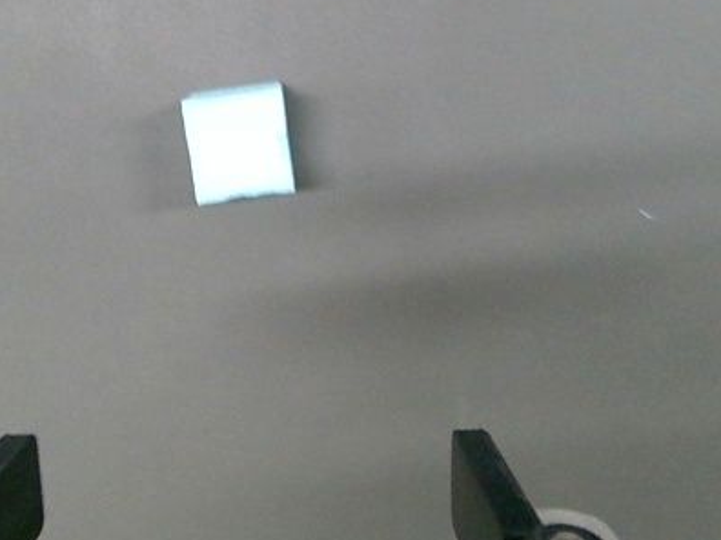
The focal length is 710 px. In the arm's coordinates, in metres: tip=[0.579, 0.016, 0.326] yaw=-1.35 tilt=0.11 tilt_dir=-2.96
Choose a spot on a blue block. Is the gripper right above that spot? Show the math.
Blue block: pixel (241, 146)
Where the gripper would land: (280, 212)
Error right in the picture ≈ -0.020 m
Error up in the picture ≈ 0.052 m
Picture right, in the arm's axes = (cos(yaw), sin(yaw)) = (cos(-1.35), sin(-1.35)) = (0.219, -0.976)
Picture up, in the arm's axes = (-sin(yaw), cos(yaw)) = (0.976, 0.219)
Move = error right × picture right + error up × picture up = -0.020 × (0.219, -0.976) + 0.052 × (0.976, 0.219) = (0.046, 0.031) m
Goal = tip + move = (0.579, 0.016) + (0.046, 0.031) = (0.625, 0.047) m
Length of the move = √(0.046² + 0.031²) = 0.055 m
Lined up (within 0.02 m)? 0.055 ≥ 0.02, so no
